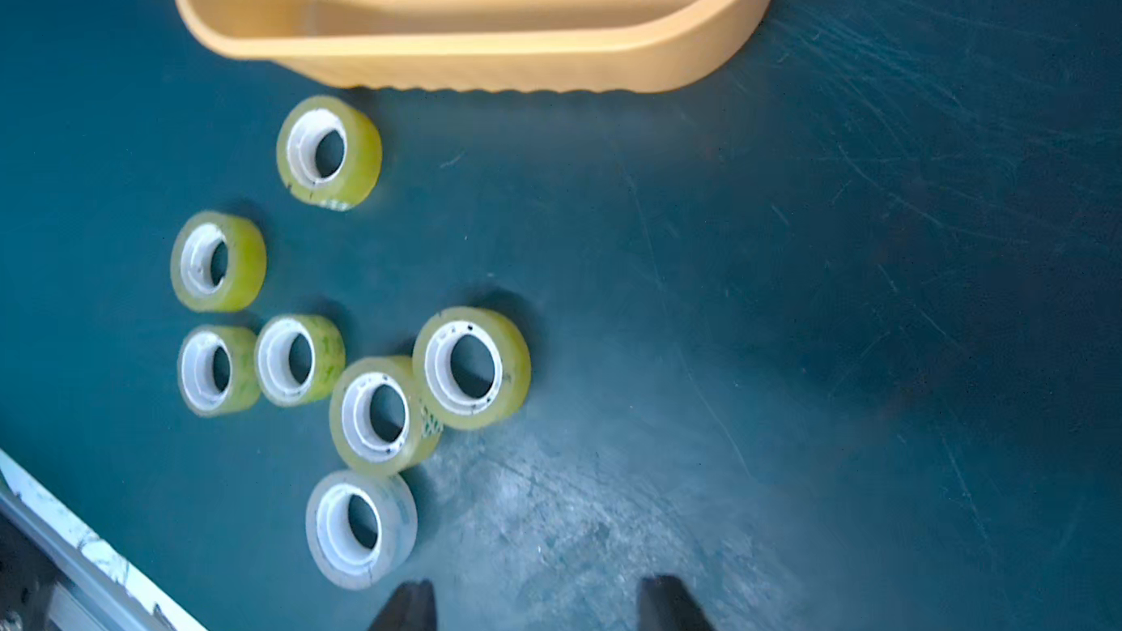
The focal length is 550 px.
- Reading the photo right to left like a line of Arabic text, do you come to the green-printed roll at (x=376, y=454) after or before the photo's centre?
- after
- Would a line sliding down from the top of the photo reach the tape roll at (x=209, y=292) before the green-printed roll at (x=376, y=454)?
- yes
